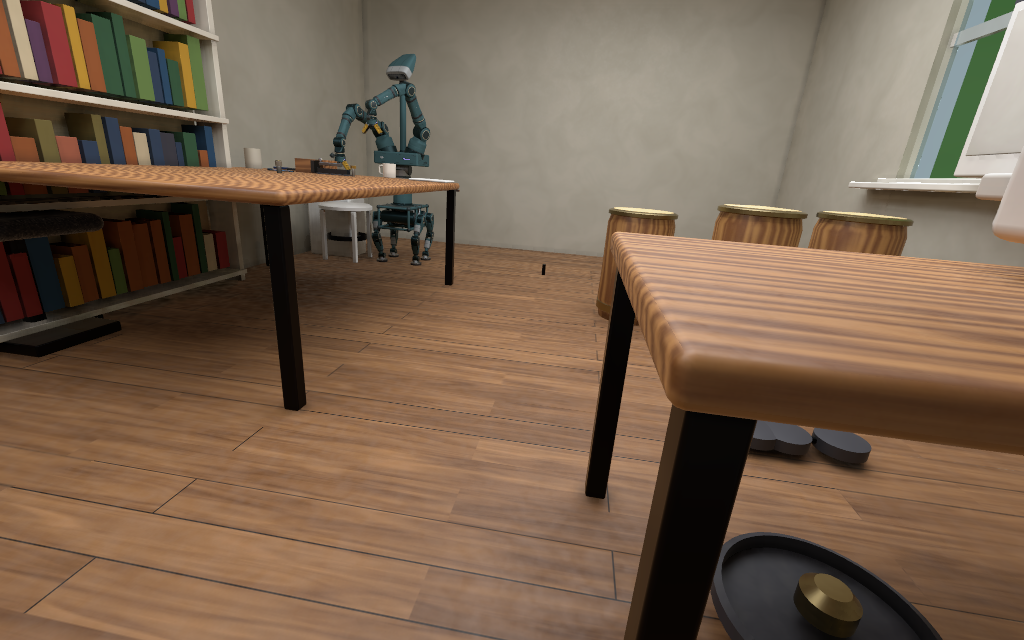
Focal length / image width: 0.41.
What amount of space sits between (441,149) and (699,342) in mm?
5060

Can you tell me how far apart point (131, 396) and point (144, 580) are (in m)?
0.918

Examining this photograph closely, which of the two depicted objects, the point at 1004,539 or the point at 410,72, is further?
the point at 410,72

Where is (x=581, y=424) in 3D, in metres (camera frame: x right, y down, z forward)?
(0.249, 0.374, 1.585)

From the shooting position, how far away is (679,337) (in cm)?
36.0

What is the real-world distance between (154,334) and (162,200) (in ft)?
2.621

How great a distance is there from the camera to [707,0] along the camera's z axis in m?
4.163

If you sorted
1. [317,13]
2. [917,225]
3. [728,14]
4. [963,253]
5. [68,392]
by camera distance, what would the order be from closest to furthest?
[68,392] < [963,253] < [917,225] < [317,13] < [728,14]

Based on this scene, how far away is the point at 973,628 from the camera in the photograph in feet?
3.041

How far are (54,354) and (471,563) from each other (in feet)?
6.586

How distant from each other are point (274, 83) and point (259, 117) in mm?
346

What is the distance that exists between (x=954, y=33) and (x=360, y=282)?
13.200 feet

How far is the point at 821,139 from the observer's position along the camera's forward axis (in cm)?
384.2

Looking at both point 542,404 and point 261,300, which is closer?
point 542,404

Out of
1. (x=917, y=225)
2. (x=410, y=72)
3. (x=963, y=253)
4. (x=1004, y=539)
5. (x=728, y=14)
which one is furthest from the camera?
(x=728, y=14)

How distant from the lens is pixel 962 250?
7.610 feet

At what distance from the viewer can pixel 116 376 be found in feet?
5.514

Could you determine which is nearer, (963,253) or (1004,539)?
(1004,539)

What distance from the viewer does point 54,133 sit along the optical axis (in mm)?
2036

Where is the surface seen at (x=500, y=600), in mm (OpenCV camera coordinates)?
(-24, 578, 913)

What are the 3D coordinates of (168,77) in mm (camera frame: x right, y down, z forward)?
(-1863, -1315, 2403)

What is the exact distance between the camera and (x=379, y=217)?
147.69 inches

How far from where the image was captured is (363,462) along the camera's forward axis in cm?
130.1
